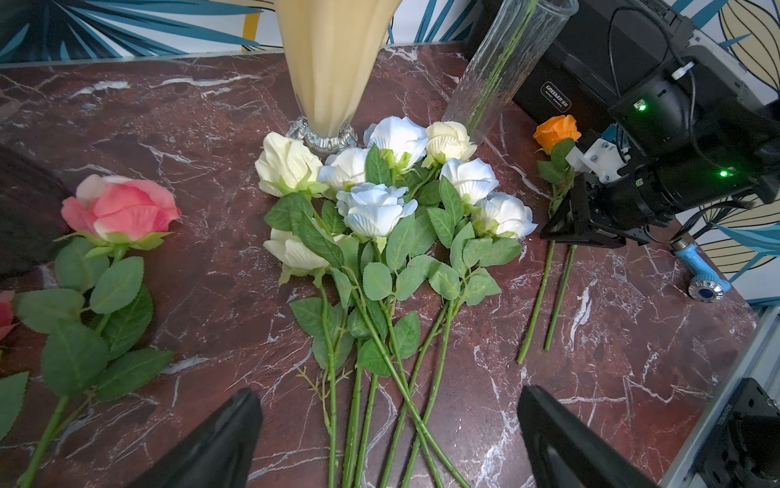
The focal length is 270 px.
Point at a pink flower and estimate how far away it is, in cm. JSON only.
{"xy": [118, 204], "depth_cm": 23.6}
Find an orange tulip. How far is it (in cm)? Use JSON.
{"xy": [559, 127], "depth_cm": 47.7}
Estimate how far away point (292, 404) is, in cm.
25.2
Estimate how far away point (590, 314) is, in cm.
38.9
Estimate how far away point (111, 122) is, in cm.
31.0
